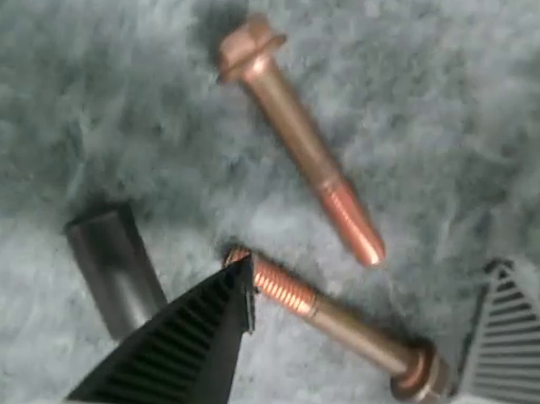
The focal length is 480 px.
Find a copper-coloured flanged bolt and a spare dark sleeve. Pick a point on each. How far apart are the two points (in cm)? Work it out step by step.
Copper-coloured flanged bolt: at (329, 318), depth ≈ 14.1 cm
Spare dark sleeve: at (117, 266), depth ≈ 12.5 cm
Difference in the image plane ≈ 6.0 cm
Depth difference = 14.1 - 12.5 = 1.6 cm
Total distance = √(difference in the image plane² + depth difference²) = √(6.0² + 1.6²) = 6.2 cm
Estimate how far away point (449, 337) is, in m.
0.15
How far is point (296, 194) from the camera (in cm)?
13.9
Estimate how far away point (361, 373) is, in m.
0.15
